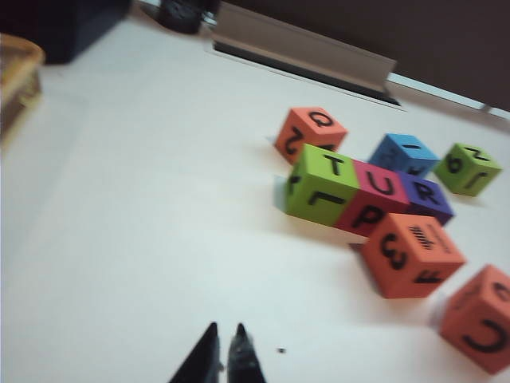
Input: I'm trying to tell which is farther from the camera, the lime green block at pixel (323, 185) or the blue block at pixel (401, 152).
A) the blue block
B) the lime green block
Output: A
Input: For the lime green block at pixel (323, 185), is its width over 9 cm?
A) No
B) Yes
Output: A
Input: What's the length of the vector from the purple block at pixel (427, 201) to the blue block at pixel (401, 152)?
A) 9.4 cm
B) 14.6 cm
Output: A
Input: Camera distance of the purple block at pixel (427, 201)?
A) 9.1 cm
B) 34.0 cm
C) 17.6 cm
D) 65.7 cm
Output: B
